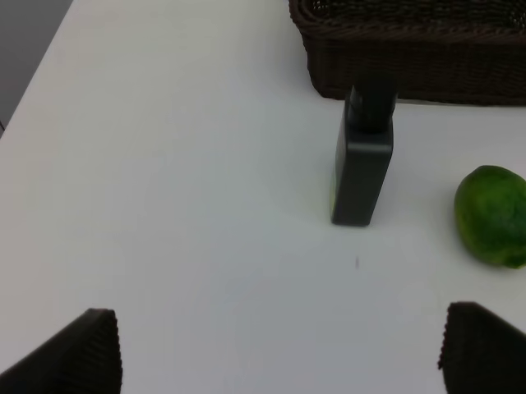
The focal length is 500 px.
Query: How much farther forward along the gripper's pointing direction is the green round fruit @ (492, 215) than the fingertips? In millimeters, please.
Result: Around 243 mm
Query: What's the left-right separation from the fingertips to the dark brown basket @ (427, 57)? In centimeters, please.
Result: Right 14.7 cm
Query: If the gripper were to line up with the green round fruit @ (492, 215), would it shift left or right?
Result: Right
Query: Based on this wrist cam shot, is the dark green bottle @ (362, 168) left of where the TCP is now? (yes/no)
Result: No
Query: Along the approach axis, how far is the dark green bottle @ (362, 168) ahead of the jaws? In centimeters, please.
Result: Around 23.8 cm
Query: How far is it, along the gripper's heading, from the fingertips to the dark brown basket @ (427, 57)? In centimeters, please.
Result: Around 37.4 cm
